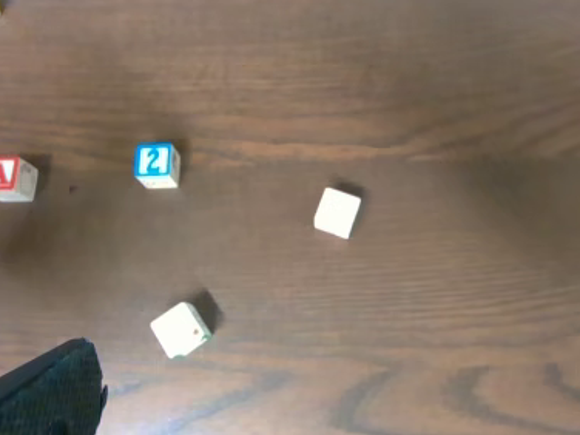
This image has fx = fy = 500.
Query: Suppose someone exchanges the positions of the red-faced cube at (10, 176) and the blue-bordered block at (158, 156); where would the blue-bordered block at (158, 156) sit relative to the red-faced cube at (10, 176) in the photo, right or left?
Result: Left.
Query: If this picture were rotated 180 degrees, would the blue-bordered block at (158, 156) end up to the right or left of the red-faced cube at (10, 176)?
Result: Left.
